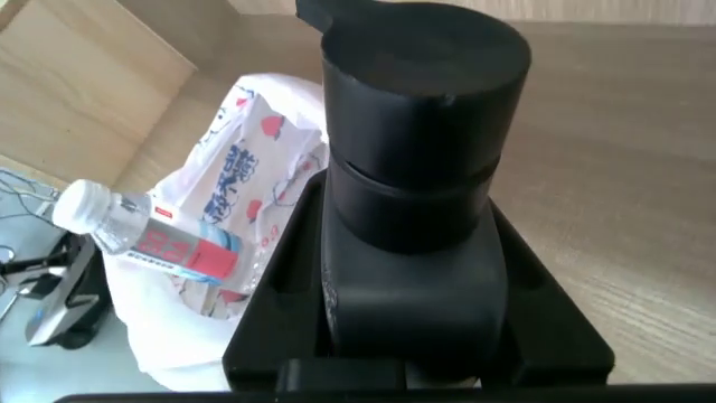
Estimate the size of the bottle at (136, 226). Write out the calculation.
Actual span ≈ 17.4 cm
Opposite edges: (59, 201), (250, 265)
Span in the image = √((250 - 59)² + (265 - 201)²) = 201 px
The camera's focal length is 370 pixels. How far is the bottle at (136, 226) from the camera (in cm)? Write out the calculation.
Distance = focal length × actual span / span in the image = 370 × 17.4 / 201 = 32.0 cm
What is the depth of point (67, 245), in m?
1.634
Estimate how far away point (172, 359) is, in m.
0.360
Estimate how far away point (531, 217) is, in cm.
29.8
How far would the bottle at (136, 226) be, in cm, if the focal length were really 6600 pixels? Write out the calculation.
Distance = focal length × actual span / span in the image = 6600 × 17.4 / 201 = 571.3 cm
